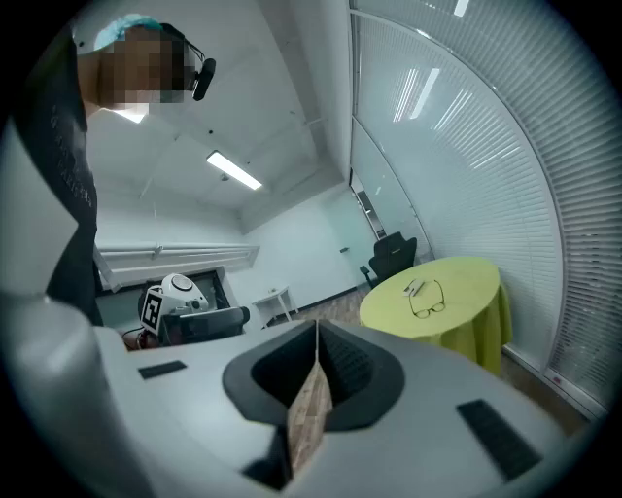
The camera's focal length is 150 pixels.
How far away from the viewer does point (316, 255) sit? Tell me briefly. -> From where the picture was taken, point (316, 255) is about 3.49 m away.
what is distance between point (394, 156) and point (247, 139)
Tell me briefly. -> The distance of point (394, 156) from point (247, 139) is about 2.44 m.
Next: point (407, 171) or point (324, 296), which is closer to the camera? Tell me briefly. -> Out of point (407, 171) and point (324, 296), closest to the camera is point (407, 171).
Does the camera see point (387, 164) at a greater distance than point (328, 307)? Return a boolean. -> False
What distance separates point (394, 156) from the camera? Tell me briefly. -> The range from the camera to point (394, 156) is 1.09 m.
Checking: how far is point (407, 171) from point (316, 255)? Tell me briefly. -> The straight-line distance between point (407, 171) and point (316, 255) is 2.71 m.
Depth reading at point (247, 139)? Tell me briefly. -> Along the camera's viewing axis, point (247, 139) is 2.11 m out.
